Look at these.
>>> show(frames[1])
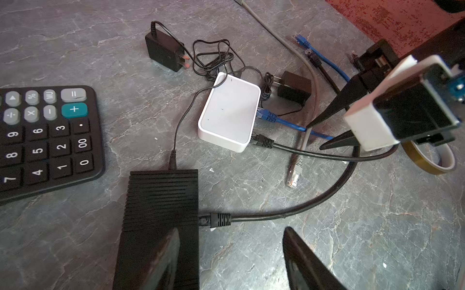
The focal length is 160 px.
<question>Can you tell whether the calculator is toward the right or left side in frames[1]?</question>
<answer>left</answer>
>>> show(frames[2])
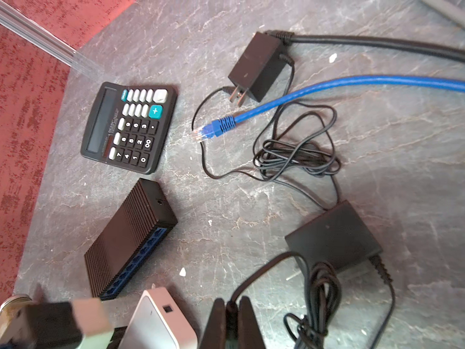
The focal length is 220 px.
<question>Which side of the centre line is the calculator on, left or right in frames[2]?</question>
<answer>left</answer>
